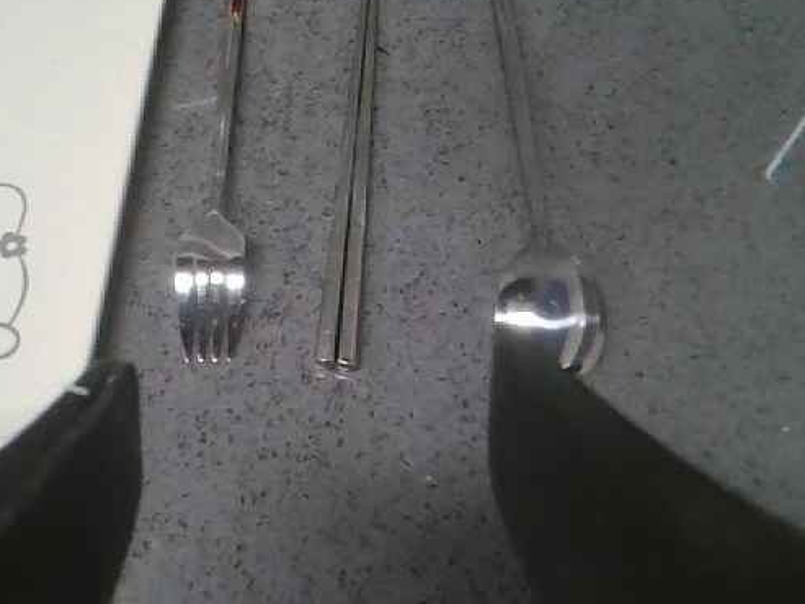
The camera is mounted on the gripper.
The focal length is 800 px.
Operator: Knock the shiny metal handle at [502, 0] into the fork at [213, 245]: which way does the fork at [213, 245] go on camera, right or left?
Robot: Left.
Operator: Would the test x < width / 2 evaluate to true for the fork at [213, 245]?
Robot: Yes.
Operator: Suppose the photo is turned upside down. Does the shiny metal handle at [502, 0] end up nearer the bottom than the spoon at [549, 302]?
Robot: Yes.
Operator: In pixel coordinates with the origin at the top-left and y increasing downward, which has the larger y value: the fork at [213, 245] or the shiny metal handle at [502, 0]?
Robot: The fork.
